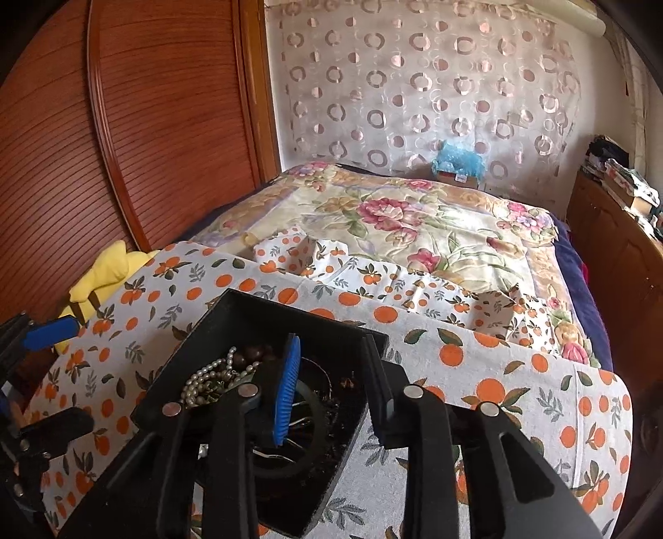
Determine whether the small brooch seen at (348, 379) is positioned at a distance of less than 40 centimeters from the camera. Yes or no? Answer: Yes
What's the depth of the box seen at (265, 311) in this frame (centimeters)? Answer in a sentence. Answer: From the lens, the box seen at (265, 311) is about 17.8 centimeters away.
the pearls seen at (207, 379) vs the wooden wardrobe seen at (158, 125), which is further away
Answer in a sentence. Answer: Between the wooden wardrobe seen at (158, 125) and the pearls seen at (207, 379), the one that lies farther from the camera is the wooden wardrobe.
What distance is there between the box seen at (265, 311) and the point at (506, 262) (centimeters)? Answer in a sentence. Answer: The distance of the box seen at (265, 311) from the point at (506, 262) is about 81.5 centimeters.
the depth at the point at (308, 428) (centimeters)? Answer in a sentence. Answer: In camera coordinates, the point at (308, 428) has a depth of 14.5 centimeters.
